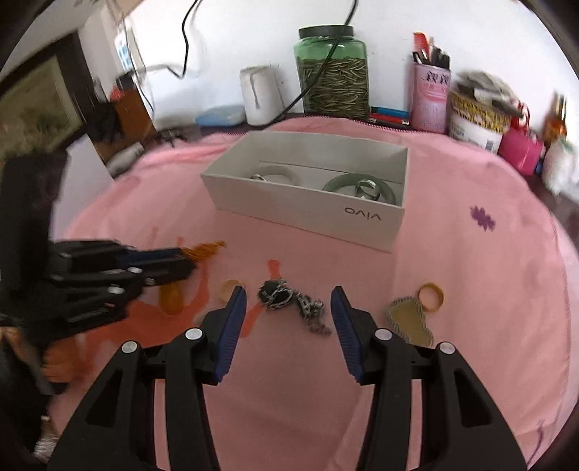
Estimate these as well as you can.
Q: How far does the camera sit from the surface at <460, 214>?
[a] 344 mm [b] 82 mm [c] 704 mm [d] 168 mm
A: d
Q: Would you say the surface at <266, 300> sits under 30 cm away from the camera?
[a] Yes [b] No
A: a
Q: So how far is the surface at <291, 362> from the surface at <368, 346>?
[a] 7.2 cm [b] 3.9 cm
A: a
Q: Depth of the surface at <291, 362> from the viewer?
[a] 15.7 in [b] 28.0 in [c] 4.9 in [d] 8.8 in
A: c
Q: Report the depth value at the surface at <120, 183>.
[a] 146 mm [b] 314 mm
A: b
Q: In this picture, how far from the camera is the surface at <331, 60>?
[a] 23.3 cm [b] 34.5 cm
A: a
